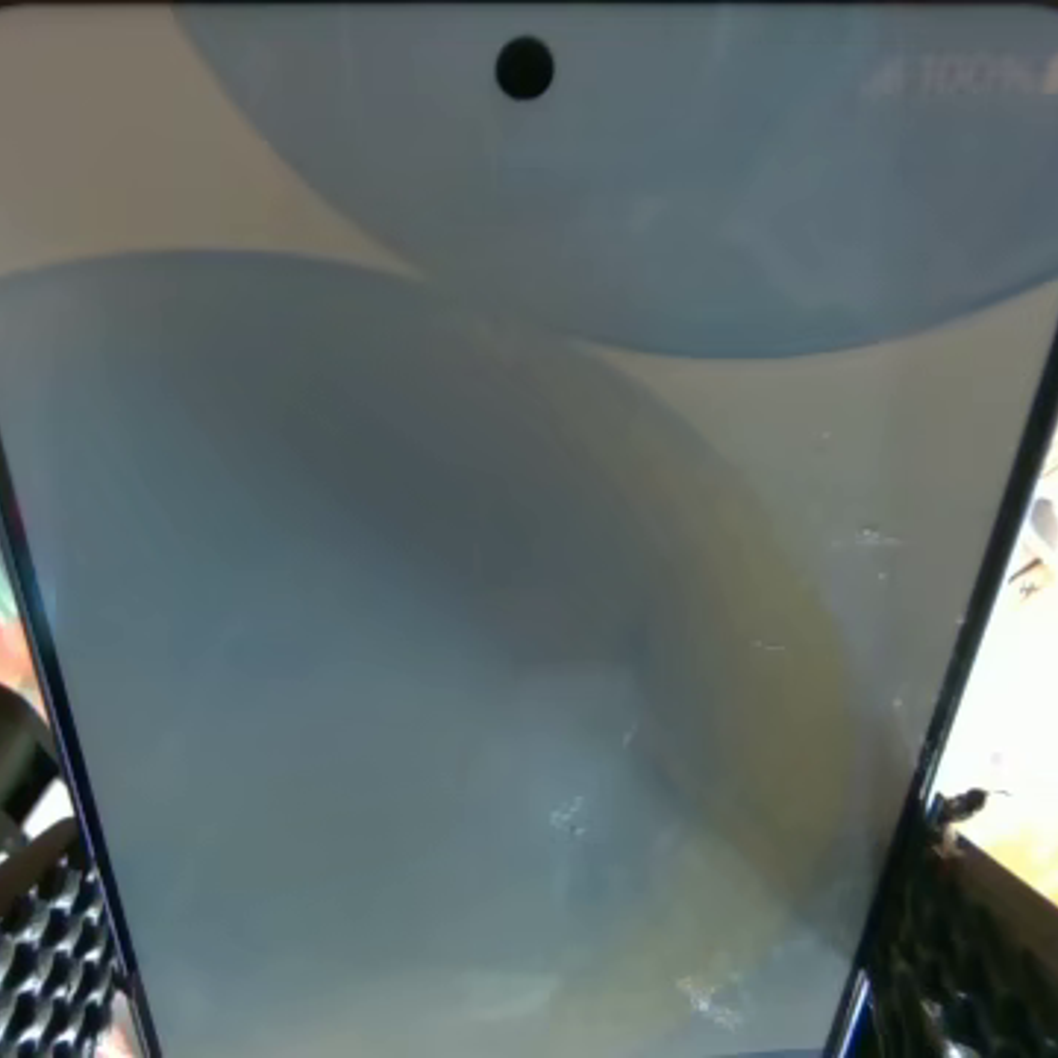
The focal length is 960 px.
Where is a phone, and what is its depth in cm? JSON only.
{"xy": [518, 324], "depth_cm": 6.5}
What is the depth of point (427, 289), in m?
0.064
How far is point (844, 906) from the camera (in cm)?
8.7
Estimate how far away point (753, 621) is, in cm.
7.4
